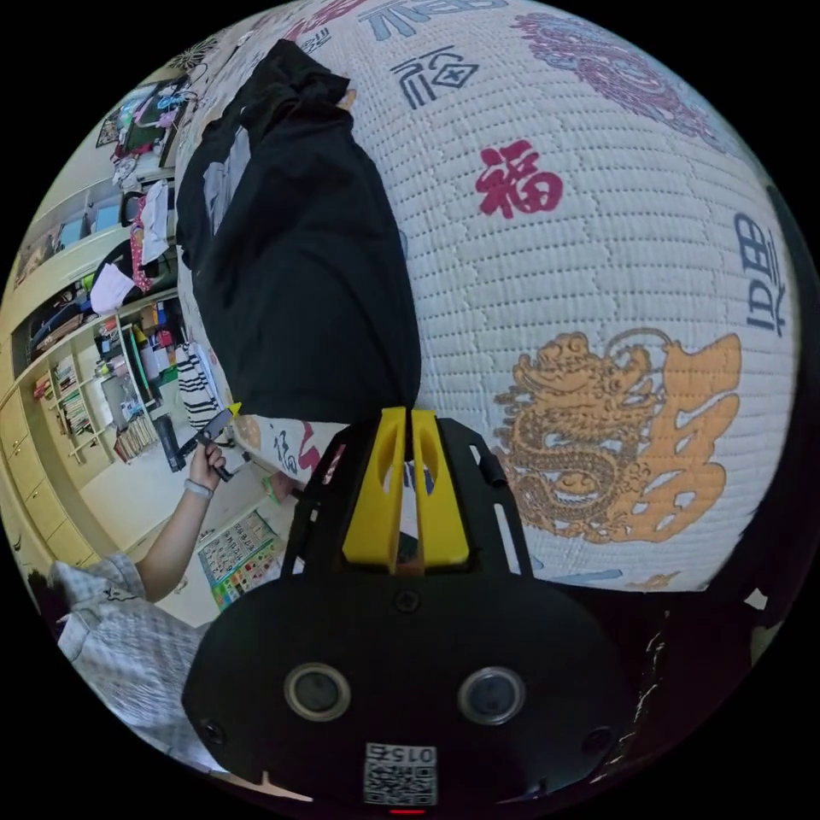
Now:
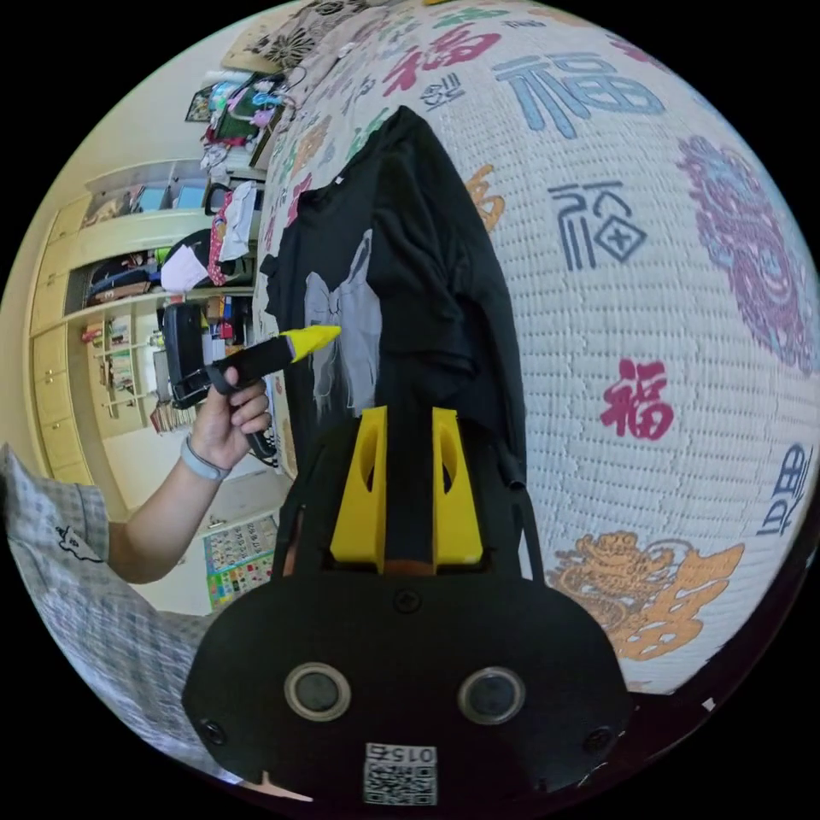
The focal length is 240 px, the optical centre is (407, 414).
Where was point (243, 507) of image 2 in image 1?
[227, 511]
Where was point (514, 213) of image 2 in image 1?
[364, 94]
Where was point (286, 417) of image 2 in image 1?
[226, 386]
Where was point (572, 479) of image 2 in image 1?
[477, 289]
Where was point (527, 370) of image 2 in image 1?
[396, 199]
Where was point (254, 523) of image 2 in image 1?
[241, 522]
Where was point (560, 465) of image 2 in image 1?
[458, 279]
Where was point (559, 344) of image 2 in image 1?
[419, 164]
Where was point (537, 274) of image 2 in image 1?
[388, 124]
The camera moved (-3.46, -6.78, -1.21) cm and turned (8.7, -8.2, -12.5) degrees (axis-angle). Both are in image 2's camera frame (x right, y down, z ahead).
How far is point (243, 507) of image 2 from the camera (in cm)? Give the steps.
Same point in image 1: (227, 511)
Lens distortion: too large to triangulate
Depth by eye ≈ 162.6 cm
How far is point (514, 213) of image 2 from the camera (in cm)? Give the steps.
Same point in image 1: (364, 94)
Lens distortion: too large to triangulate
Depth by eye ≈ 9.9 cm
